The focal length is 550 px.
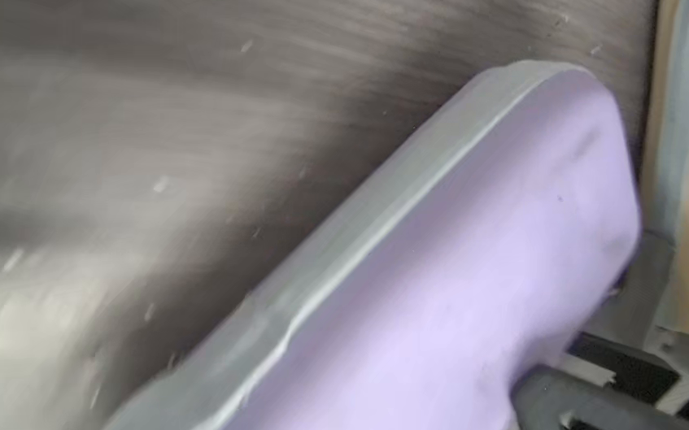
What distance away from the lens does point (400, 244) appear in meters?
0.136

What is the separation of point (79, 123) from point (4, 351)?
0.053m

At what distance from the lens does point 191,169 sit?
136 mm

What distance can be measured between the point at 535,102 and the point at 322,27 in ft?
0.196

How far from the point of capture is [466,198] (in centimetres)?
14.0

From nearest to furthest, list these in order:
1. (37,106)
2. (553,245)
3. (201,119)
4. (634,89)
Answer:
1. (37,106)
2. (201,119)
3. (553,245)
4. (634,89)

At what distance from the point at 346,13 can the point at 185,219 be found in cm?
6.7

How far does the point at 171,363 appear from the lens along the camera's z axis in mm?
149

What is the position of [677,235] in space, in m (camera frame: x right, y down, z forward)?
(0.151, 0.009, 0.253)

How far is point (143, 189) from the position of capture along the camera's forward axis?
13.1 centimetres

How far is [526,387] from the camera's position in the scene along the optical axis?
6.39 inches

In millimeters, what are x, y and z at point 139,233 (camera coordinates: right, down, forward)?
(-51, 4, 133)

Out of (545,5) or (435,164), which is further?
(545,5)

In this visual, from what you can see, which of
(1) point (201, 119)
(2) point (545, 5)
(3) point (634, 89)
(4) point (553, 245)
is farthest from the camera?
(3) point (634, 89)

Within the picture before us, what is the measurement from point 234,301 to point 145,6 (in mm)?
76

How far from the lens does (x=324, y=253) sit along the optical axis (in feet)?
0.461

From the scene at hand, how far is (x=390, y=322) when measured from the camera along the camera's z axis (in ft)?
0.434

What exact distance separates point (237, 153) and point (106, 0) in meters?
0.045

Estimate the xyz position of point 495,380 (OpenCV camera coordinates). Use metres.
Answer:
(0.044, 0.046, 0.160)

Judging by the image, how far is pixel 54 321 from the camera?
128 mm

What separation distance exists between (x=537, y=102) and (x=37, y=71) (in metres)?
0.120

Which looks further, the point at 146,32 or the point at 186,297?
the point at 186,297
